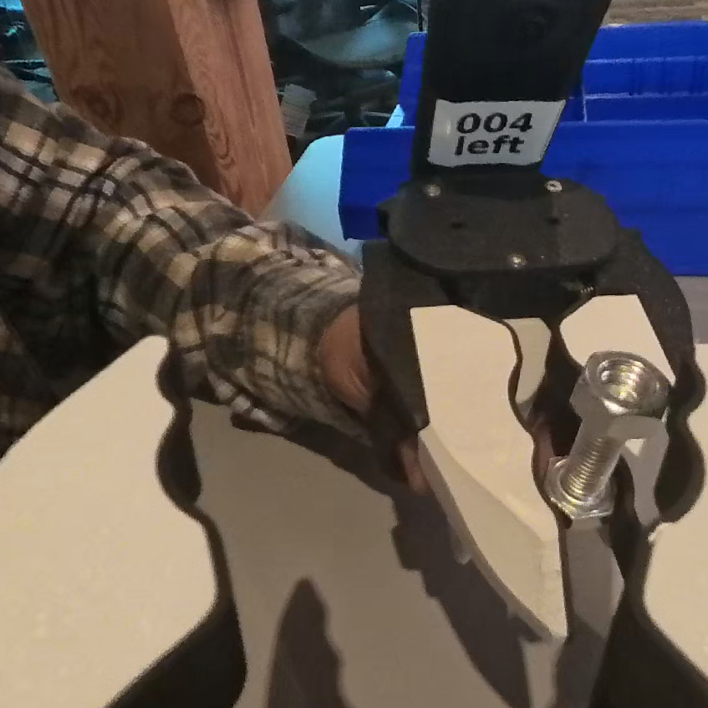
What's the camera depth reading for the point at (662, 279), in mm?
192 millimetres
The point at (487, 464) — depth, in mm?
151 millimetres
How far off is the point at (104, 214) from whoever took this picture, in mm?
395 millimetres
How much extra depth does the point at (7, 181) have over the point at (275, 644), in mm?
118 millimetres
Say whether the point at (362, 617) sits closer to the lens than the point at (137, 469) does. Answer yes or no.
no
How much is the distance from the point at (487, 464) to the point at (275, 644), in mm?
150 millimetres
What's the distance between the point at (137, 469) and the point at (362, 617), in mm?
192 millimetres
